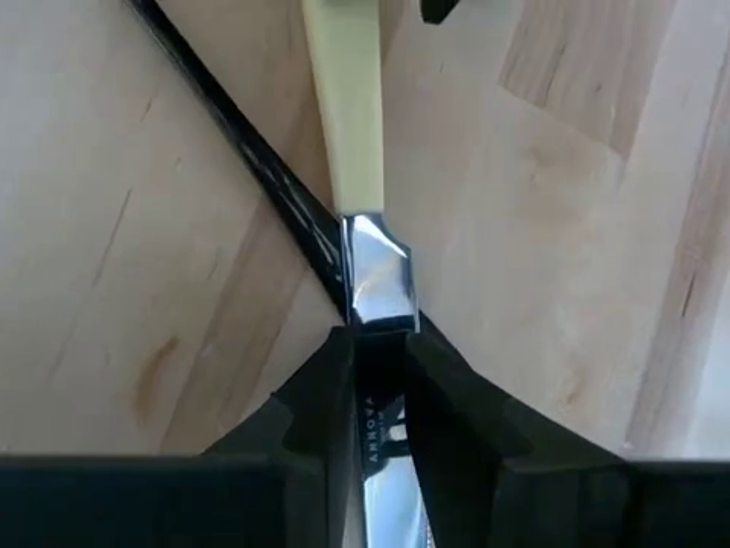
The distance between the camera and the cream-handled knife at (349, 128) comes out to 91 millimeters.
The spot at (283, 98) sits 90 millimeters from the camera.
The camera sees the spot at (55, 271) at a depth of 78 millimeters.
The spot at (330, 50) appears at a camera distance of 90 millimeters.
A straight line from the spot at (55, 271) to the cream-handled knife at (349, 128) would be 56 millimeters long.
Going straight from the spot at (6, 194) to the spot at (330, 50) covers 62 millimeters.
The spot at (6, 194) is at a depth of 81 millimeters.
